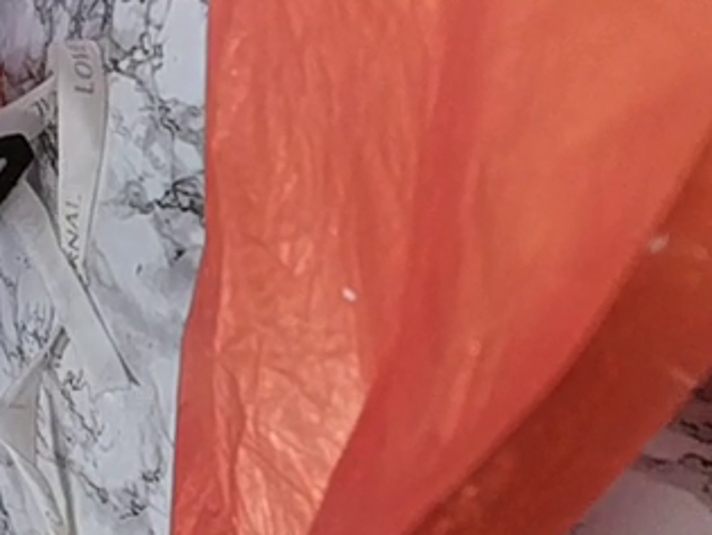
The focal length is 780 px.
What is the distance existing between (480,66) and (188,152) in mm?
160

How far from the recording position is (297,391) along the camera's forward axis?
0.584 ft

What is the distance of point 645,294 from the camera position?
111mm

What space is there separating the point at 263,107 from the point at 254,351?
62 millimetres

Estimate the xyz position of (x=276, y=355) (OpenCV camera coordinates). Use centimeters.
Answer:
(-1.9, 2.1, 18.4)

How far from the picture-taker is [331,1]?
0.589ft

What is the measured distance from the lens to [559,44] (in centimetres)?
12.2

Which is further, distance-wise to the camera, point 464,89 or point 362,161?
point 362,161

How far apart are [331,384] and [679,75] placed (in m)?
0.10

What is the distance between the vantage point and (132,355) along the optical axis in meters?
0.30

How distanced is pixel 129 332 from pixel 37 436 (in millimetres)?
126

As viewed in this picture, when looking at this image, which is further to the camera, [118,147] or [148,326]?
[118,147]

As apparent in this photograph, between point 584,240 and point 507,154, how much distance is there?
2.1 centimetres

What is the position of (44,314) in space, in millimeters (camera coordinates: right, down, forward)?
(-159, 23, 377)

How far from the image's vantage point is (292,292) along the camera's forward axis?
0.598 feet

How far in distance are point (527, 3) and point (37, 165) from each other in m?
0.34

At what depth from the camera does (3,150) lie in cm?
37.5

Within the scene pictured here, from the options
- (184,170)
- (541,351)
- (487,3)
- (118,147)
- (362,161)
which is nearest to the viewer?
(541,351)

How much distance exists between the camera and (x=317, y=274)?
0.18 metres

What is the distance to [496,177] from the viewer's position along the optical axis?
0.13 meters

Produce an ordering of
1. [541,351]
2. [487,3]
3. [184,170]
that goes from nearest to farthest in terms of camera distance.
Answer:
[541,351]
[487,3]
[184,170]

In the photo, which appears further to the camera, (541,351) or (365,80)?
(365,80)

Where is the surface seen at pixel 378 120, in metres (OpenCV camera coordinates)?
(0.005, -0.031, 0.164)
